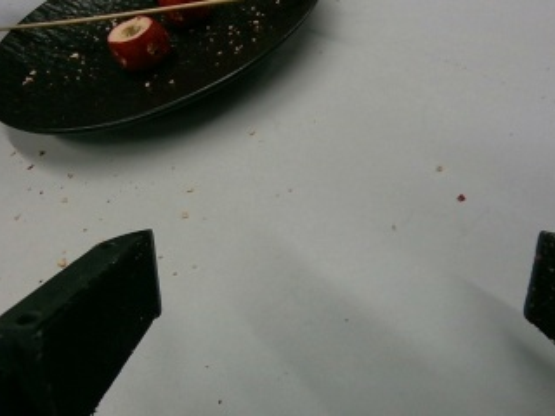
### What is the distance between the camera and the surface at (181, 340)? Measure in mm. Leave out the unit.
127

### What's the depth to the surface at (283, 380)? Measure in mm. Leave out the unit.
111

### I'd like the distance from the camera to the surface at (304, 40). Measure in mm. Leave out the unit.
211

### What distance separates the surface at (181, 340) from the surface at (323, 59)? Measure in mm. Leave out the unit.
151

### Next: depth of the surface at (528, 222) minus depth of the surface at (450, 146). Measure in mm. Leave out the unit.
-26

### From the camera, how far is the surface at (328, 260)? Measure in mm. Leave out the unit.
129

